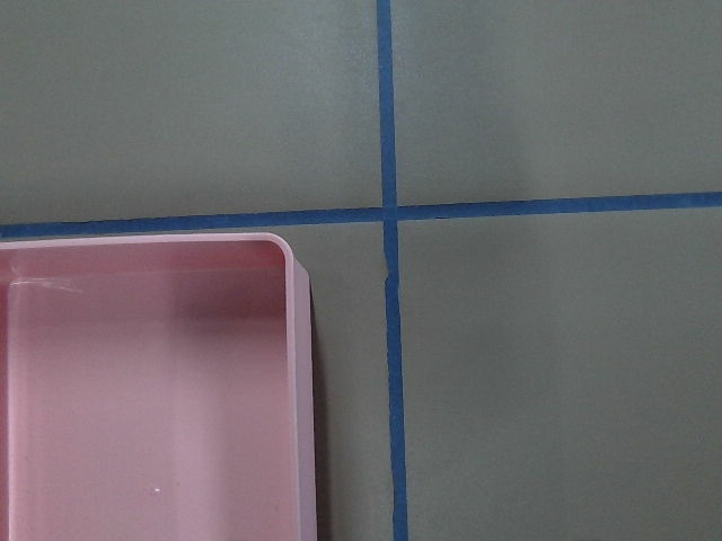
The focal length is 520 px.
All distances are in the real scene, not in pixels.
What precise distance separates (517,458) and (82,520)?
31.1cm

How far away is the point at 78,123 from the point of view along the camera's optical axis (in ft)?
1.282

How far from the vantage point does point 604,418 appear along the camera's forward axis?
0.358 m

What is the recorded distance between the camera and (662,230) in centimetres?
36.2

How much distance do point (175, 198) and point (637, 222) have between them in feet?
1.084

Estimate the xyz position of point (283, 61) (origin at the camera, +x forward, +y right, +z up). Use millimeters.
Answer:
(384, -58, 153)

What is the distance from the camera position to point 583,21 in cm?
37.2

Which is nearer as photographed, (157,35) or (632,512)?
(632,512)

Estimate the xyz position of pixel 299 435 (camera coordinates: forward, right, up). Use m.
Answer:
(0.277, -0.033, -0.089)

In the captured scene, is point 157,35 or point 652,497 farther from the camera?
point 157,35

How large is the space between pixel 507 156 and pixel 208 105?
221mm

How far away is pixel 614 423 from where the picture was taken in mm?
357

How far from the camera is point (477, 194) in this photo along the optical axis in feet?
1.216

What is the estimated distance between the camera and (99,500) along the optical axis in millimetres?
372

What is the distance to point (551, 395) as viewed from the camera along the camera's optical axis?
0.361 m

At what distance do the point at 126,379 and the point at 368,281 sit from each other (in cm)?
18.8

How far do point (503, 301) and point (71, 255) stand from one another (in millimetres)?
279

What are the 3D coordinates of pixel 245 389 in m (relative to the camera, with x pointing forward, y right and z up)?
(0.371, -0.083, -0.086)

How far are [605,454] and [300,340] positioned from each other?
226mm

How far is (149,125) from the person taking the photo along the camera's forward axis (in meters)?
0.387
